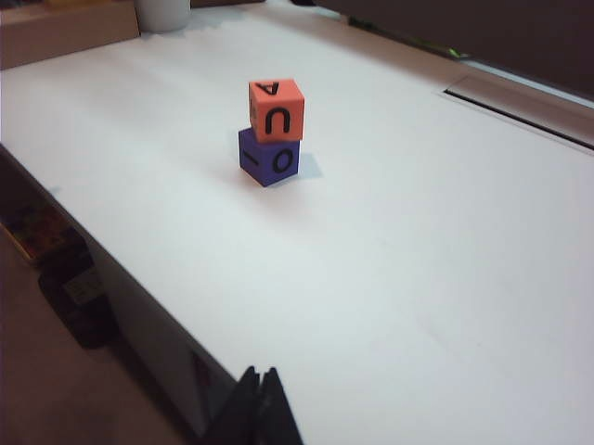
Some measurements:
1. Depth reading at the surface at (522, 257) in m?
Roughly 0.424 m
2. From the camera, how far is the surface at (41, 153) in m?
Roughly 0.507 m
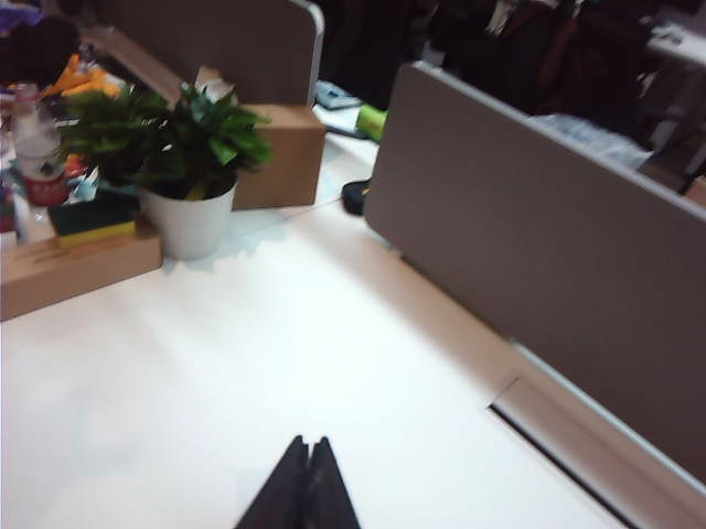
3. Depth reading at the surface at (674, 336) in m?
Roughly 0.635 m
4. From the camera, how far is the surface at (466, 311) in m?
Roughly 0.886 m
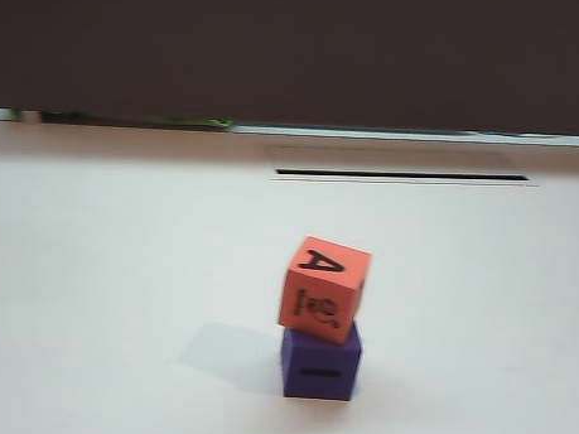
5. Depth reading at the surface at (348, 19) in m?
Roughly 0.792 m
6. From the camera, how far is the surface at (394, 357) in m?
Roughly 0.472 m
